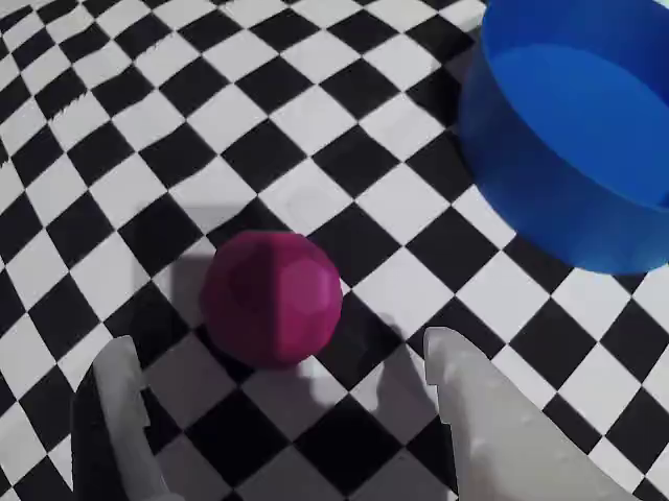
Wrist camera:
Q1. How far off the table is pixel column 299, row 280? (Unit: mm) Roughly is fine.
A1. It's 30 millimeters up.

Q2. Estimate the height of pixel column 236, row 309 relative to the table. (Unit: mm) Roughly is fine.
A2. Its height is 29 millimeters.

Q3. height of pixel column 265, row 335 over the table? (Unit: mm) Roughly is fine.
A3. Its height is 27 millimeters.

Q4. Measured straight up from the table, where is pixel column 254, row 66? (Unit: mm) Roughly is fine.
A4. Its height is 0 millimeters.

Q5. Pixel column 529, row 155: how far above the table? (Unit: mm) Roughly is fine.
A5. Its height is 32 millimeters.

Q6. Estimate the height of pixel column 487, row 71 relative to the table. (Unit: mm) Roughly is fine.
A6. Its height is 37 millimeters.

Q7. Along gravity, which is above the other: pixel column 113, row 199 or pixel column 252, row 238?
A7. It's pixel column 252, row 238.

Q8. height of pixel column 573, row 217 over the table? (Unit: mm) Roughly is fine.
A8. It's 22 millimeters up.

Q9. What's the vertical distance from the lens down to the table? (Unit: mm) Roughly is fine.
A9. The camera is at 145 millimeters.

